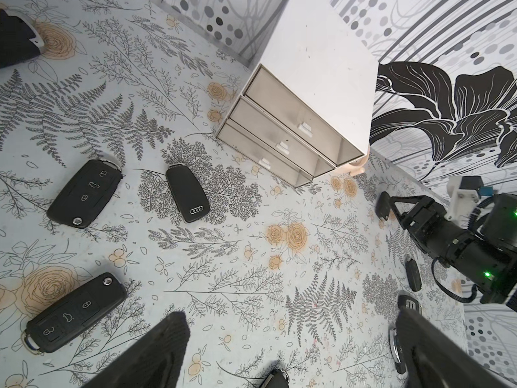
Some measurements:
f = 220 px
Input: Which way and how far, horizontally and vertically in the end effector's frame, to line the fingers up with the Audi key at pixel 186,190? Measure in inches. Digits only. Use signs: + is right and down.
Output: (-4.8, 1.0)
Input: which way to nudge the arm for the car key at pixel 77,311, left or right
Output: left
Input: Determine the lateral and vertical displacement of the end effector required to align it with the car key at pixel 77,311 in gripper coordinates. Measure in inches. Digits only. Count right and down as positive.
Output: (-7.3, 3.3)
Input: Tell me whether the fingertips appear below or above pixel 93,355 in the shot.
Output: above
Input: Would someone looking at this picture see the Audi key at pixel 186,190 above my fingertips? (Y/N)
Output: Y
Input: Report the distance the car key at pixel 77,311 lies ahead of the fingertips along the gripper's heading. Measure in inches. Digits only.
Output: 2.6
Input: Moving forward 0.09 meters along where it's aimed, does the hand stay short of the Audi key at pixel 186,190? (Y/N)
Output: Y
